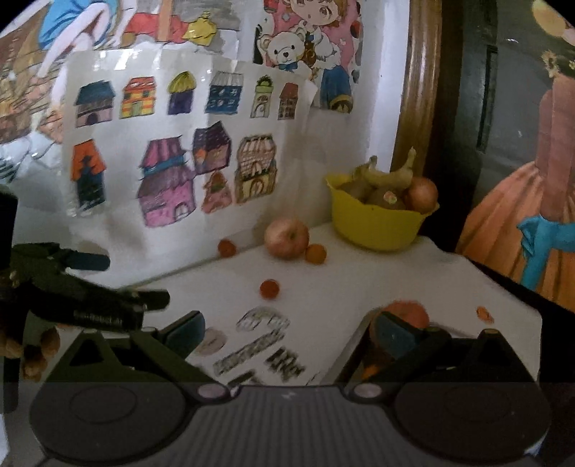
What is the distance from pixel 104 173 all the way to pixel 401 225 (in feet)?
1.42

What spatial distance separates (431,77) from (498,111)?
0.27 m

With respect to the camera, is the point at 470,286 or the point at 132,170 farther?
the point at 470,286

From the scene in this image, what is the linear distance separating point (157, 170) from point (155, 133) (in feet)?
0.15

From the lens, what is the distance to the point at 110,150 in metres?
0.23

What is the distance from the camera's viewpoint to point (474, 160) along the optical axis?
57.6 cm

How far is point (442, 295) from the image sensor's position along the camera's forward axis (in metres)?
0.37

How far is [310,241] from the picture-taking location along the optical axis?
488 millimetres

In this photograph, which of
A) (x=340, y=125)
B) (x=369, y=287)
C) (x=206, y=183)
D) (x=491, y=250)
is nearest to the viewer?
(x=206, y=183)

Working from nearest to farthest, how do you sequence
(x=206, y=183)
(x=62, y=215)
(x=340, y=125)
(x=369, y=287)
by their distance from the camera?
(x=62, y=215) < (x=206, y=183) < (x=369, y=287) < (x=340, y=125)

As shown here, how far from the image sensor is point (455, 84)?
51.3 centimetres

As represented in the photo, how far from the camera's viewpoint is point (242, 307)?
321mm

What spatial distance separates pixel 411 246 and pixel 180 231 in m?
0.43

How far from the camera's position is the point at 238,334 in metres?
0.28

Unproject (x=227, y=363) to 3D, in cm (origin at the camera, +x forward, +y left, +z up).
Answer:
(24.6, 6.2, -11.5)

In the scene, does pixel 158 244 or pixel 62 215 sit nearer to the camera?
pixel 62 215

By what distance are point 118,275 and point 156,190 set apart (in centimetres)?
12.7

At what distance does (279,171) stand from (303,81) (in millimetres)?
157

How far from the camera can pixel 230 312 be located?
0.31 meters

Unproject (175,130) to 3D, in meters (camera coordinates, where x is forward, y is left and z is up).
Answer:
(0.279, 0.138, 0.145)

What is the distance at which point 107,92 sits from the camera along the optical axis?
198 mm

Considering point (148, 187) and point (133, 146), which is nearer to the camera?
point (133, 146)

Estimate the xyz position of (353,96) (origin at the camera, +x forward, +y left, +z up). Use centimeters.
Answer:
(47.1, -13.0, 31.3)
